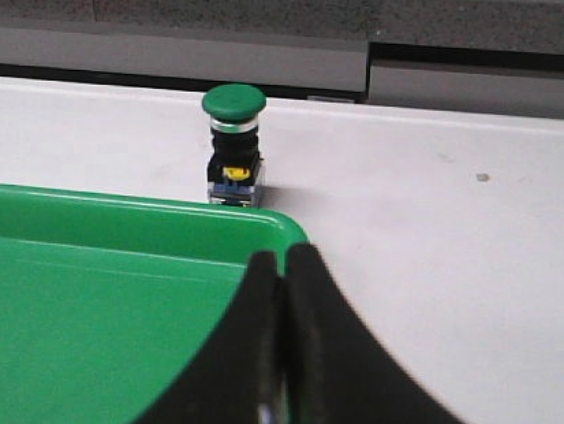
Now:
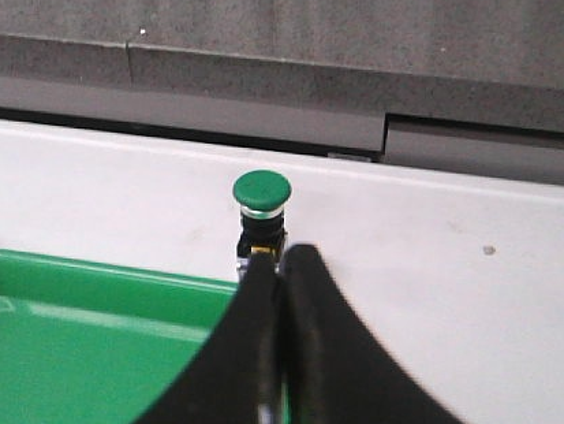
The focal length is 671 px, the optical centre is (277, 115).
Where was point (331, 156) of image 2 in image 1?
[310, 99]
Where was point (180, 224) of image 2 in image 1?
[147, 161]
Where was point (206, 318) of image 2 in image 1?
[173, 243]
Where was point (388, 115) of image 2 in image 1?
[371, 46]
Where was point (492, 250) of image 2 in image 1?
[486, 178]
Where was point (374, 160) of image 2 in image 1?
[357, 101]
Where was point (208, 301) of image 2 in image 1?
[174, 224]
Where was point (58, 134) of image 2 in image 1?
[16, 83]
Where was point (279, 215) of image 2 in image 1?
[252, 130]
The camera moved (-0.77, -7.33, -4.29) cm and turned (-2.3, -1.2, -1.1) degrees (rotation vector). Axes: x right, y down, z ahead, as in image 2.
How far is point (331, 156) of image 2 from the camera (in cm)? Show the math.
Same point in image 1: (310, 99)
Lens distortion: small
With the camera's turn undone = (310, 99) rotated by (2.3, 1.2, 1.1) degrees = (325, 73)
Parallax in y = 73 - 156 = -83 px
Pixels from centre = 73 - 115 = -42 px
Depth = (focal length * move down - pixels from centre * move ahead) / parallax = (671 * (-7.33) - (-42) * (-4.29)) / (-83) = (-4918.43 - 180.18) / (-83) = -5098.61 / (-83) = 61.4 cm
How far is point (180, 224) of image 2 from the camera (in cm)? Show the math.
Same point in image 1: (147, 161)
Lens distortion: small
With the camera's turn undone = (147, 161) rotated by (2.3, 1.2, 1.1) degrees = (161, 132)
Parallax in y = 132 - 224 = -92 px
Pixels from centre = 132 - 115 = 17 px
Depth = (focal length * move down - pixels from centre * move ahead) / parallax = (671 * (-7.33) - 17 * (-4.29)) / (-92) = (-4918.43 - (-72.93)) / (-92) = -4845.5 / (-92) = 52.7 cm
